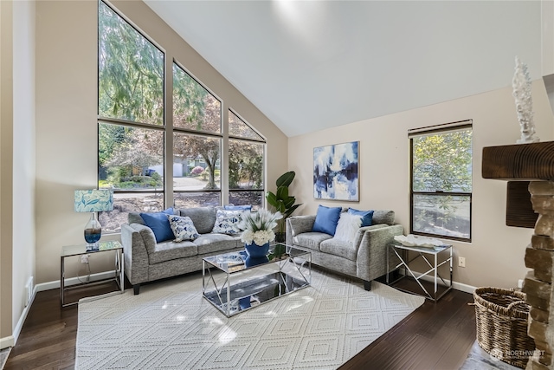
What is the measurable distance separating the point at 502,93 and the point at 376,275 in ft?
7.99

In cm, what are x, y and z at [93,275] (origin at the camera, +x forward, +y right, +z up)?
(342, -243, -120)

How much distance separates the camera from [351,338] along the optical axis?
2.15 meters

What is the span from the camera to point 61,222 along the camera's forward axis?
325 centimetres

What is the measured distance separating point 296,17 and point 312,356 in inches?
138

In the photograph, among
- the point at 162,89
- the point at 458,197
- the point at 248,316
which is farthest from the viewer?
the point at 162,89

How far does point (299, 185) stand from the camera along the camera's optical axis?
17.5ft

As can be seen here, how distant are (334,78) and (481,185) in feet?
7.38

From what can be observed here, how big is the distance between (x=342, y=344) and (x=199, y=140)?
373 centimetres

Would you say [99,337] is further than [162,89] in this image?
No

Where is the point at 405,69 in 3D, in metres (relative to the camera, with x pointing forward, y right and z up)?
(3.05, 1.52, 1.36)

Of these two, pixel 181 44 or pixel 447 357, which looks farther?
pixel 181 44

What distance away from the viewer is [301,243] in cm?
389

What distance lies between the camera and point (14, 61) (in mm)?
2143

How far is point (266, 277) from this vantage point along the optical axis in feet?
11.1

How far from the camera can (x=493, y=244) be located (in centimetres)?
283

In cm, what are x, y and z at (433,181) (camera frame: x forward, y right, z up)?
(339, 206, 5)

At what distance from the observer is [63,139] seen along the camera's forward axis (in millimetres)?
3268

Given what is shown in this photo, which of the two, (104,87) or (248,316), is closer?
(248,316)

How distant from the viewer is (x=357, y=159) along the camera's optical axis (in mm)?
4164

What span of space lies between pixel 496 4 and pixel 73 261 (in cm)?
524

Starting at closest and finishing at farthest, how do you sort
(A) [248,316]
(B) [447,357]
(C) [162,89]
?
1. (B) [447,357]
2. (A) [248,316]
3. (C) [162,89]

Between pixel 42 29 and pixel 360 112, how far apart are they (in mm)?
4295
